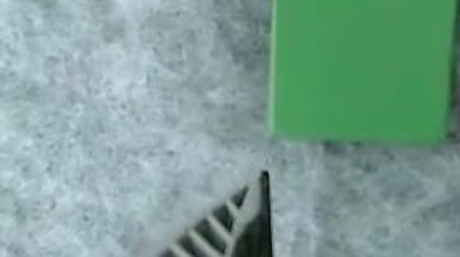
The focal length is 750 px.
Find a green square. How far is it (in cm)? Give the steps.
Location: (365, 50)
Endpoints: (269, 44), (453, 53)
Apparent size = √((453 − 269)² + (53 − 44)²) = 184 px
True size ≈ 3.3 cm
Depth = focal length × true size / apparent size = 750 × 3.3 / 184 = 13.5 cm
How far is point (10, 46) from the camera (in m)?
0.143
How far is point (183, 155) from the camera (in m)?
0.145
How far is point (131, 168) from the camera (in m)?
0.146
